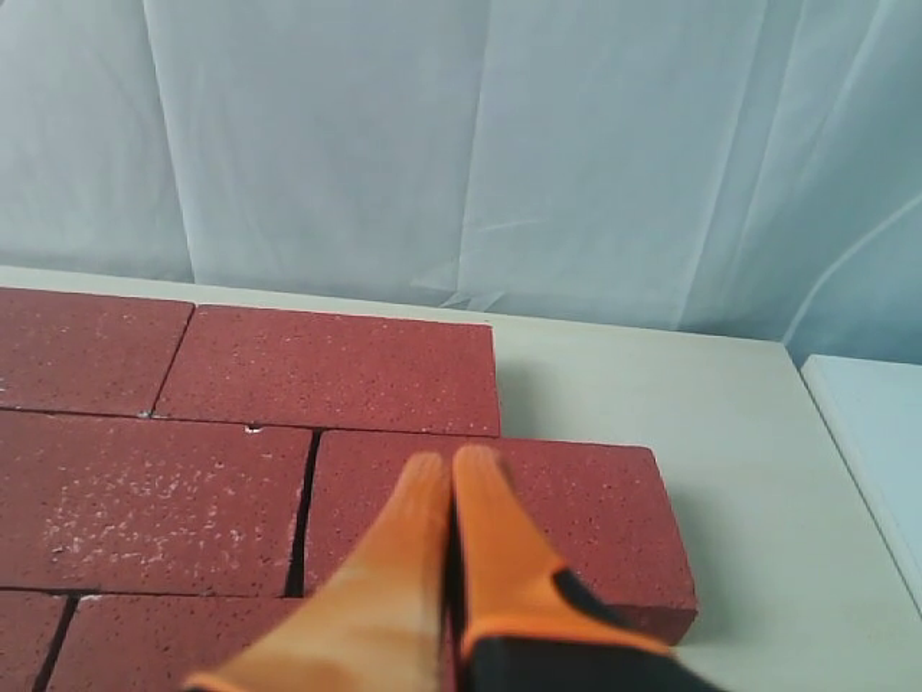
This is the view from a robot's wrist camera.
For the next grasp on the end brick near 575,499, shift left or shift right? Right
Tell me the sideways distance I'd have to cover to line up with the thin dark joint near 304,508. 9.2 cm to the left
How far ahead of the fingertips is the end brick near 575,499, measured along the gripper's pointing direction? Approximately 29.3 cm
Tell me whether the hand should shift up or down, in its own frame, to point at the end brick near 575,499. Down
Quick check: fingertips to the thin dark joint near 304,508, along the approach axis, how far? Approximately 27.5 cm
